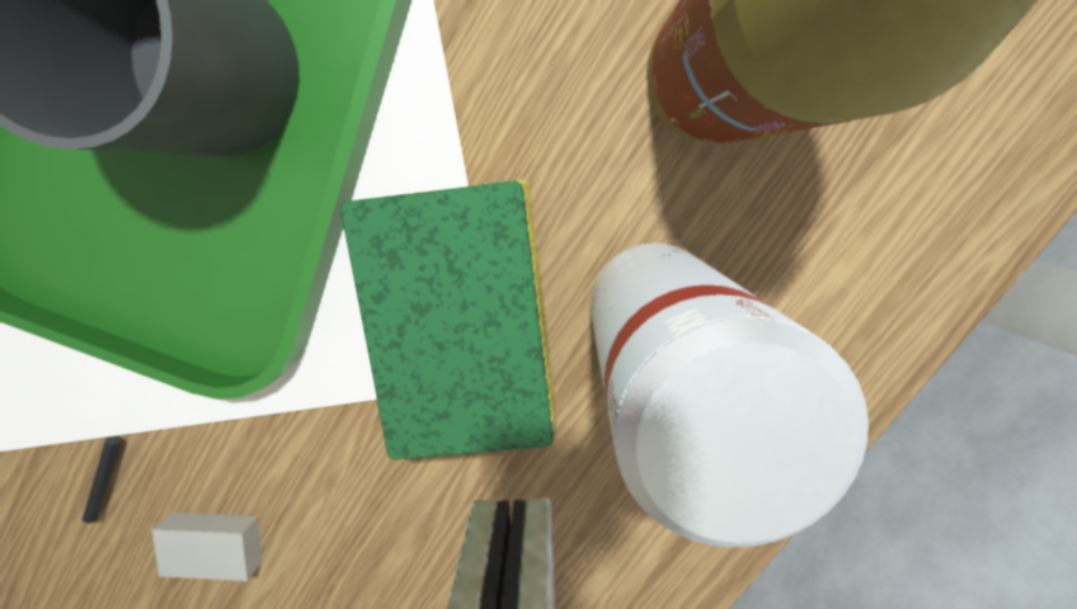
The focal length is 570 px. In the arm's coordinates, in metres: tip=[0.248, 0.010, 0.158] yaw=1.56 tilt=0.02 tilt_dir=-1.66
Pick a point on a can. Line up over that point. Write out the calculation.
Can: at (720, 402)
Where the gripper would land: (539, 366)
Gap right in the image ≈ 0.042 m
Gap up in the image ≈ 0.023 m, ignoring height (the point only appears below the landing spot because of the viewpoint)
Image right, in the arm's axes = (cos(yaw), sin(yaw)) = (cos(1.56), sin(1.56)) = (0.011, 1.000)
Image up, in the arm's axes = (-sin(yaw), cos(yaw)) = (-1.000, 0.011)
Move = gap right · image right + gap up · image up = 0.042 · (0.011, 1.000) + 0.023 · (-1.000, 0.011) = (-0.023, 0.042) m
Target = tip + move = (0.248, 0.010) + (-0.023, 0.042) = (0.225, 0.052) m
Distance to move = √((-0.023)² + 0.042²) = 0.048 m
Already lined up (within 0.02 m)? 0.048 ≥ 0.02, so no
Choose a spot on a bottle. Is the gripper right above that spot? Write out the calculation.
Bottle: at (813, 61)
Where the gripper would land: (539, 366)
Gap right in the image ≈ 0.058 m
Gap up in the image ≈ 0.088 m
Image right, in the arm's axes = (cos(yaw), sin(yaw)) = (cos(1.56), sin(1.56)) = (0.011, 1.000)
Image up, in the arm's axes = (-sin(yaw), cos(yaw)) = (-1.000, 0.011)
Move = gap right · image right + gap up · image up = 0.058 · (0.011, 1.000) + 0.088 · (-1.000, 0.011) = (-0.087, 0.059) m
Target = tip + move = (0.248, 0.010) + (-0.087, 0.059) = (0.161, 0.069) m
Distance to move = √((-0.087)² + 0.059²) = 0.105 m
Lined up (within 0.02 m)? 0.105 ≥ 0.02, so no
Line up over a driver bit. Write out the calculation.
Driver bit: at (102, 478)
Where the gripper would land: (539, 366)
Gap right in the image ≈ -0.213 m
Gap up in the image ≈ -0.064 m
Image right, in the arm's axes = (cos(yaw), sin(yaw)) = (cos(1.56), sin(1.56)) = (0.011, 1.000)
Image up, in the arm's axes = (-sin(yaw), cos(yaw)) = (-1.000, 0.011)
Move = gap right · image right + gap up · image up = -0.213 · (0.011, 1.000) + (-0.064) · (-1.000, 0.011) = (0.062, -0.214) m
Target = tip + move = (0.248, 0.010) + (0.062, -0.214) = (0.310, -0.204) m
Distance to move = √(0.062² + (-0.214)²) = 0.223 m
Already lined up (within 0.02 m)? 0.223 ≥ 0.02, so no
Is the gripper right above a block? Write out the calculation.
Block: at (207, 546)
Where the gripper would land: (539, 366)
Gap right in the image ≈ -0.163 m
Gap up in the image ≈ -0.097 m
Image right, in the arm's axes = (cos(yaw), sin(yaw)) = (cos(1.56), sin(1.56)) = (0.011, 1.000)
Image up, in the arm's axes = (-sin(yaw), cos(yaw)) = (-1.000, 0.011)
Move = gap right · image right + gap up · image up = -0.163 · (0.011, 1.000) + (-0.097) · (-1.000, 0.011) = (0.095, -0.164) m
Target = tip + move = (0.248, 0.010) + (0.095, -0.164) = (0.343, -0.154) m
Distance to move = √(0.095² + (-0.164)²) = 0.190 m
Lined up (within 0.02 m)? 0.190 ≥ 0.02, so no
